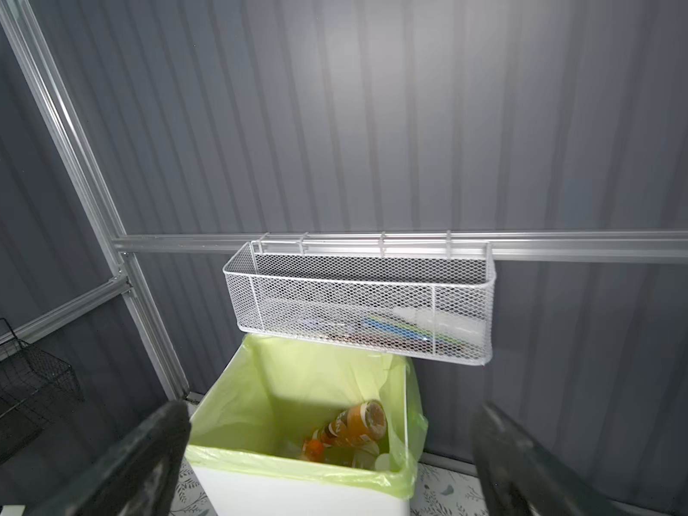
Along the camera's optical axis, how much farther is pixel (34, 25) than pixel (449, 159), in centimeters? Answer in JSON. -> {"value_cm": 12}
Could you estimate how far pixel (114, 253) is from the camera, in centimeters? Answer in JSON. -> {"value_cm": 68}
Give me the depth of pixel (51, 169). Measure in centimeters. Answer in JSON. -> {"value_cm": 58}
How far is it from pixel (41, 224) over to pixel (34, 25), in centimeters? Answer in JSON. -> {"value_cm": 36}
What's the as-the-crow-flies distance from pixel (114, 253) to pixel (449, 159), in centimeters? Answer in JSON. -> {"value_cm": 77}
